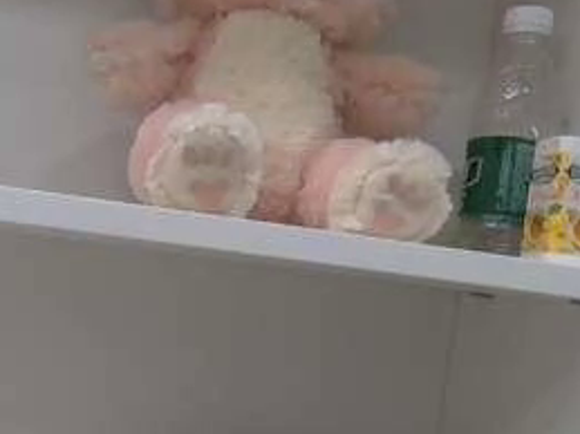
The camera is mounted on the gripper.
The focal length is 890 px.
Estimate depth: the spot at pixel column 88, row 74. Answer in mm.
695 mm
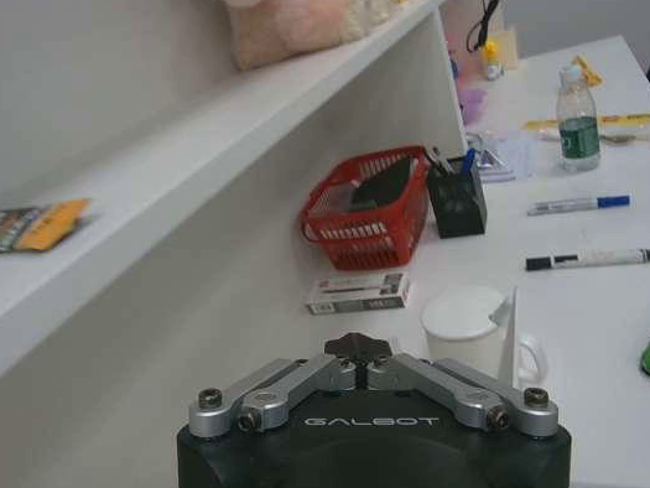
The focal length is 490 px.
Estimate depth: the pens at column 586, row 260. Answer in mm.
615 mm
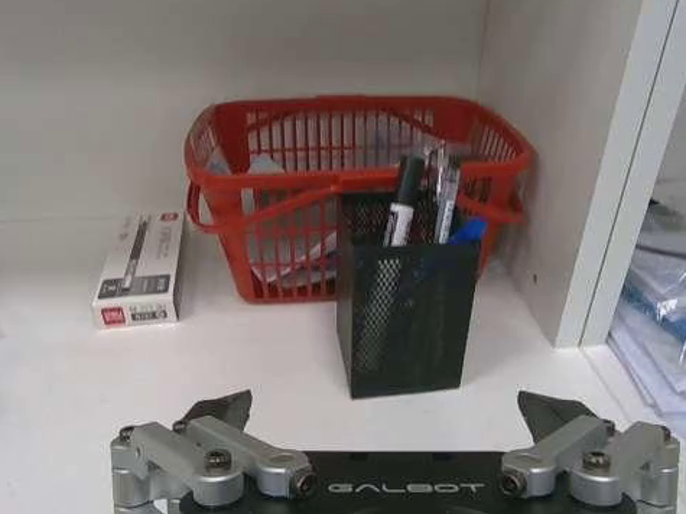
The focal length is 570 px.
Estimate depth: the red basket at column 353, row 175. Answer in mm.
362 mm
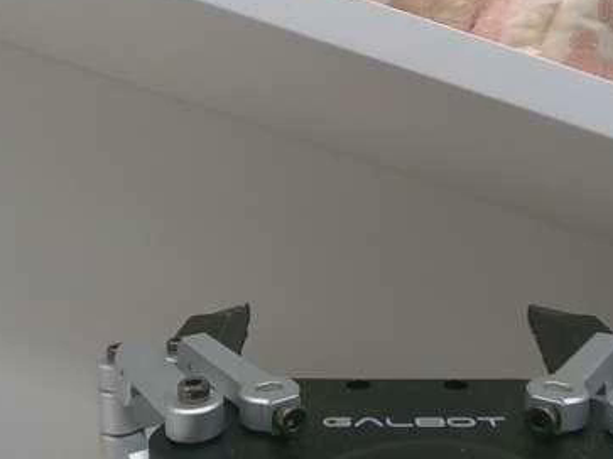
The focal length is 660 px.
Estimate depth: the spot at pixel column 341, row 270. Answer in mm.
440 mm
